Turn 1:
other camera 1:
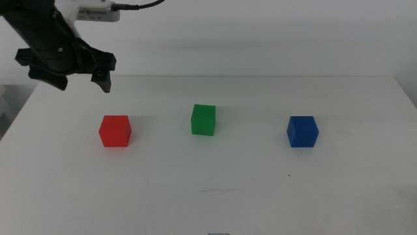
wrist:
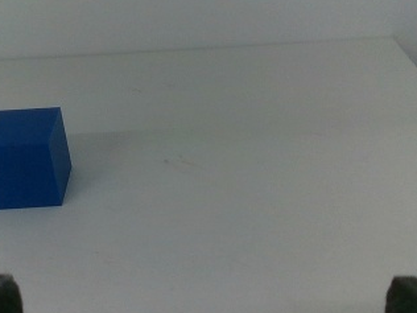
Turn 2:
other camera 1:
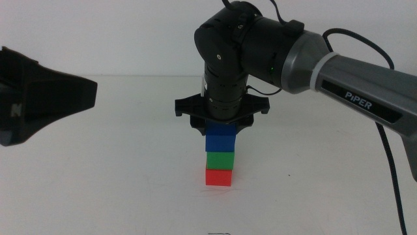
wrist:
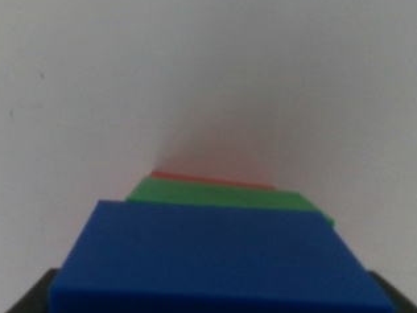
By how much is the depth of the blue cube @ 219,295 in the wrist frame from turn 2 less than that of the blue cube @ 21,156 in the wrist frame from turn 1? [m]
0.279 metres.
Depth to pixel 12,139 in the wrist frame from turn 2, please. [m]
About 0.231 metres.
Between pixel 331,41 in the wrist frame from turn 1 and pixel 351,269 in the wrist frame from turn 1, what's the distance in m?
About 0.352 metres.
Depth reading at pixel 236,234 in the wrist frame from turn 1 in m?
About 0.375 metres.
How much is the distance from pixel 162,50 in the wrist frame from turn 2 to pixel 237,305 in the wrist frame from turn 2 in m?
About 0.146 metres.
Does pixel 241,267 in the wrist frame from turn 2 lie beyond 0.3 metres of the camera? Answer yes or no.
No.
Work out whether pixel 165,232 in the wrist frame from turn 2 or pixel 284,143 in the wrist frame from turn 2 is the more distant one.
Pixel 284,143 in the wrist frame from turn 2.
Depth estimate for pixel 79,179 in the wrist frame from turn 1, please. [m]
About 0.432 metres.
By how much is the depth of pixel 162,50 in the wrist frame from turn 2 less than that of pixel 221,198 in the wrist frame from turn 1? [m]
0.177 metres.
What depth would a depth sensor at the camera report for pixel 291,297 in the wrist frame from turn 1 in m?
About 0.331 metres.
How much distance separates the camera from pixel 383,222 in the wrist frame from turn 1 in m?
About 0.385 metres.
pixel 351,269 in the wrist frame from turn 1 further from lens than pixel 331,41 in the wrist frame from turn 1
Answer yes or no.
No.
